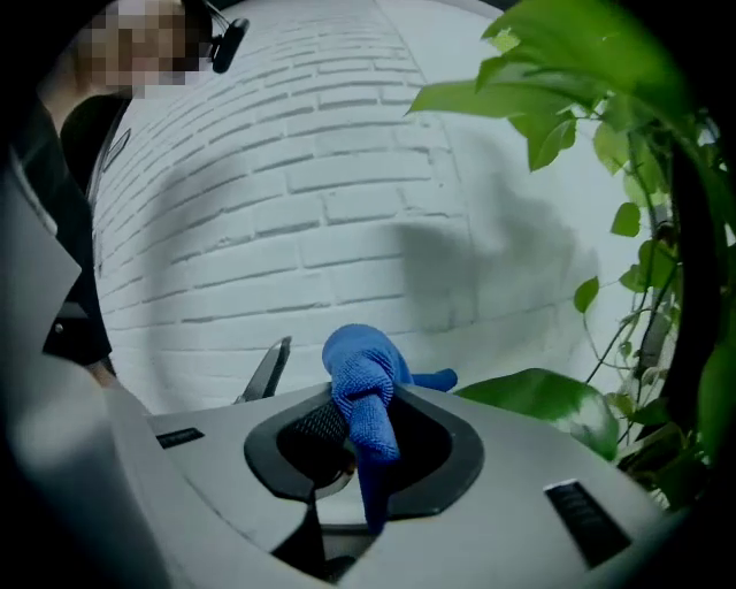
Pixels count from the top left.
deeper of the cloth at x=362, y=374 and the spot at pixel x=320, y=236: the spot at pixel x=320, y=236
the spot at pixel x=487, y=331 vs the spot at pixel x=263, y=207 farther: the spot at pixel x=487, y=331
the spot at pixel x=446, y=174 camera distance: 27.3 cm
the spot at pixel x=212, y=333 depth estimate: 29.3 cm
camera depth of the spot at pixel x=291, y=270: 28.4 cm
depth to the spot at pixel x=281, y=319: 29.4 cm
